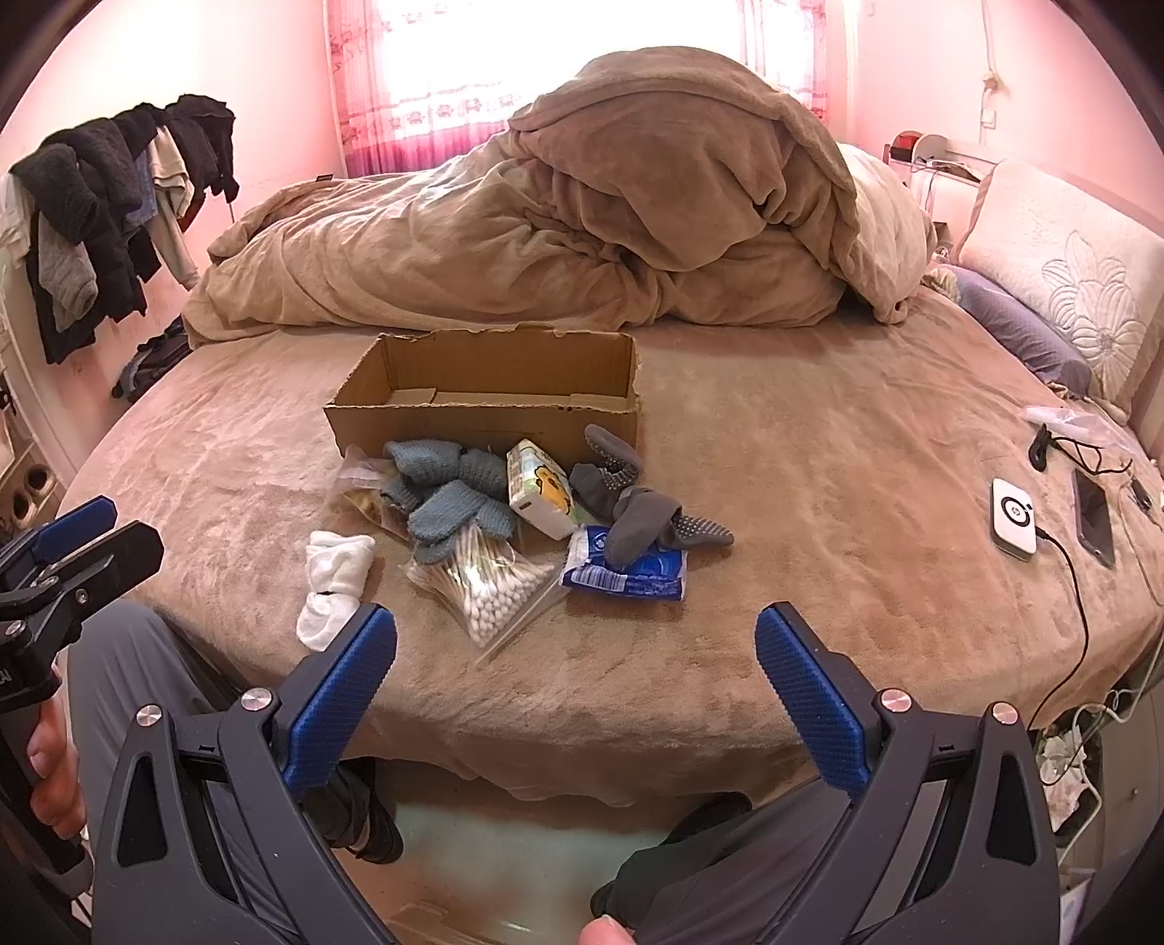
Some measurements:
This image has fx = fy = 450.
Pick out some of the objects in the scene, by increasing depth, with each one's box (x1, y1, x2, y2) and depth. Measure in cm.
blue tissue pack: [560, 525, 686, 600]; 25.4 cm
gray sock: [605, 486, 681, 571]; 26.5 cm
white sock: [296, 531, 374, 651]; 26.9 cm
gray sock: [658, 510, 734, 550]; 27.9 cm
gray sock: [474, 498, 518, 542]; 28.4 cm
gray sock: [408, 479, 487, 544]; 28.5 cm
gray sock: [384, 440, 461, 486]; 29.7 cm
gray sock: [380, 475, 425, 515]; 29.7 cm
gray sock: [459, 449, 509, 502]; 31.0 cm
gray sock: [569, 463, 620, 522]; 32.0 cm
gray sock: [584, 424, 643, 491]; 32.4 cm
brown blanket: [67, 289, 1164, 803]; 35.8 cm
brown blanket: [183, 47, 933, 342]; 38.9 cm
brown cardboard box: [324, 327, 639, 470]; 43.6 cm

